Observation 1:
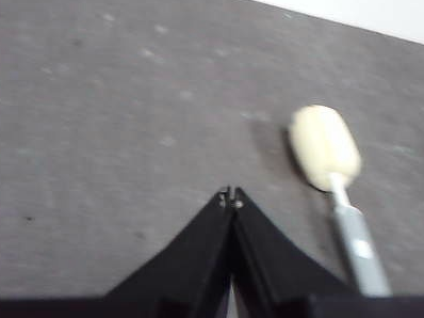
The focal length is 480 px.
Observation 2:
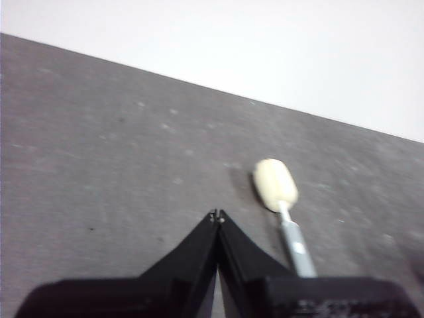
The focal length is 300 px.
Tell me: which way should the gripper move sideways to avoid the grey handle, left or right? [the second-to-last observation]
Left
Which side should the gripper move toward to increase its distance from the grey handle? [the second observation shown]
Left
